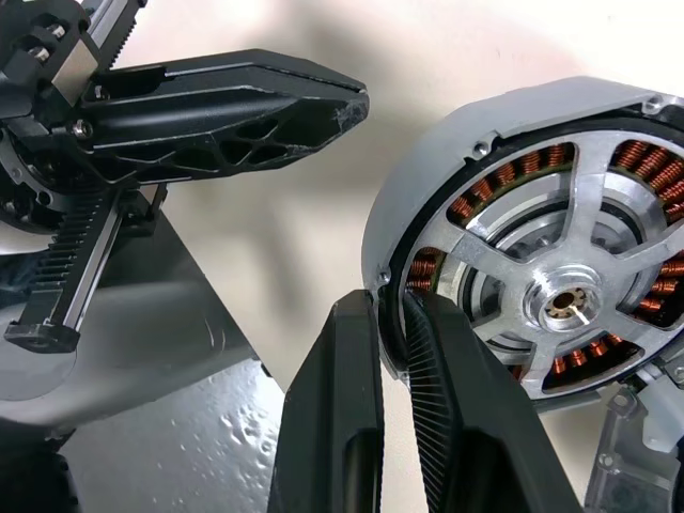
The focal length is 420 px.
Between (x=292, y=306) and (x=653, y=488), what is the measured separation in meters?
0.12

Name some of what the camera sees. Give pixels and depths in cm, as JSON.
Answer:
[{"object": "spoked rotor", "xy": [562, 299], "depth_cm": 9.2}, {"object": "motor housing", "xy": [429, 215], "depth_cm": 8.1}]

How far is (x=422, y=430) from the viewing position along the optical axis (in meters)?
0.07

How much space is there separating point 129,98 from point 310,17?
0.364 ft

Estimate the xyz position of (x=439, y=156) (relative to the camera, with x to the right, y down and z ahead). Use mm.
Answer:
(20, -20, 83)

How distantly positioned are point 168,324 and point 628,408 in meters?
0.29

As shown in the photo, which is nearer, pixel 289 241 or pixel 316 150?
pixel 316 150

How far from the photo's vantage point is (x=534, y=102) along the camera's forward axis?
0.266 ft

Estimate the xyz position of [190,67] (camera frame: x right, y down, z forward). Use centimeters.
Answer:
(-3.5, -4.6, 10.2)

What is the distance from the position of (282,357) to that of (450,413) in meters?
0.11

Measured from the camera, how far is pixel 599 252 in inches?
3.37

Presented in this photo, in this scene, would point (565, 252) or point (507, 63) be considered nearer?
point (565, 252)

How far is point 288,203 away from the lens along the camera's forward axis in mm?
171

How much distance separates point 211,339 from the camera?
339 mm

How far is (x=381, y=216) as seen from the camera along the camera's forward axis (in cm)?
9.8

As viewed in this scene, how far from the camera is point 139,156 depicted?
105mm

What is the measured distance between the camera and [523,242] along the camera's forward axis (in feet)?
0.29
